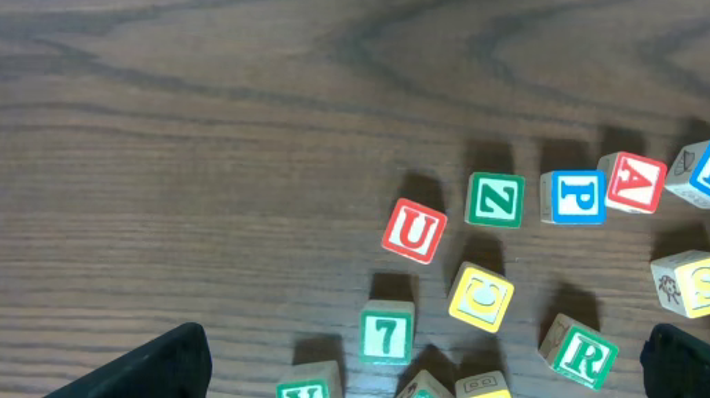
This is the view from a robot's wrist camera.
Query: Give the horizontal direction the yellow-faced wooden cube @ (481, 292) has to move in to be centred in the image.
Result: Left
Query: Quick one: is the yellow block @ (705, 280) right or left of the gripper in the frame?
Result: Right
